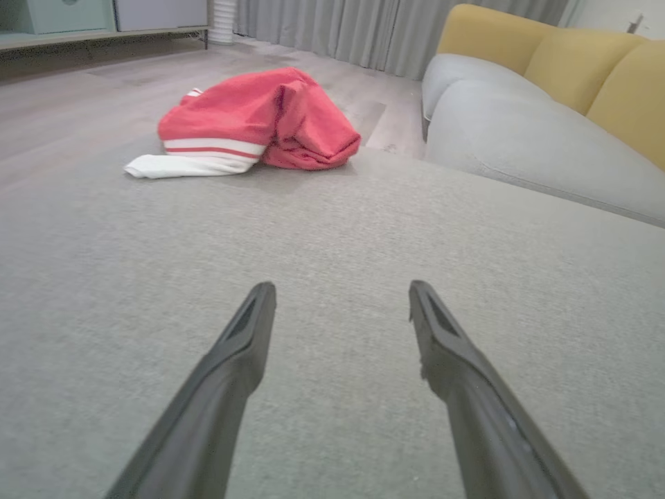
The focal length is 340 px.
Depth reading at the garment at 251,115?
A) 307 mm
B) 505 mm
A) 307 mm
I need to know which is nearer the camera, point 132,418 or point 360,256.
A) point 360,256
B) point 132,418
B) point 132,418
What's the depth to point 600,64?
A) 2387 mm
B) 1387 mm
B) 1387 mm
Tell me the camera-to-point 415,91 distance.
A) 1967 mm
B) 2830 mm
B) 2830 mm
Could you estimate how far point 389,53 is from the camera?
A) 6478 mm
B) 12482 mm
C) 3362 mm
C) 3362 mm
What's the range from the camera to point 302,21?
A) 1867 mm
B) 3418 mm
B) 3418 mm
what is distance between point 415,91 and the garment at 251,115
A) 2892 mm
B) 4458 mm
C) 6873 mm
A) 2892 mm
